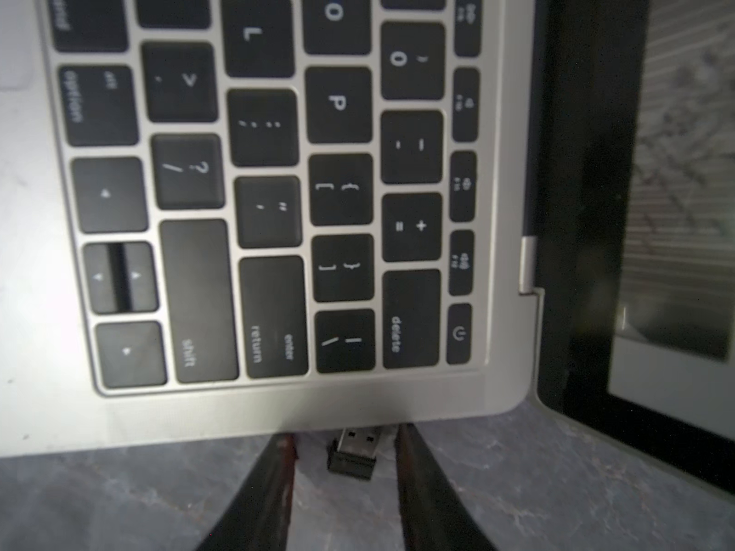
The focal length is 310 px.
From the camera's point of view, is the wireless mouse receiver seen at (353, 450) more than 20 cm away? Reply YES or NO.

NO

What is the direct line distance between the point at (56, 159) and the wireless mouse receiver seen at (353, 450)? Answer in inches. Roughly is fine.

4 in

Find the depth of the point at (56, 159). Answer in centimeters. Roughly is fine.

7 cm

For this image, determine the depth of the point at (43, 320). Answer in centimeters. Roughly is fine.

7 cm

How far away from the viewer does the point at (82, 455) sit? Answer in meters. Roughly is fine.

0.09 m

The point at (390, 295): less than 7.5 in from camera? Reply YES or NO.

YES

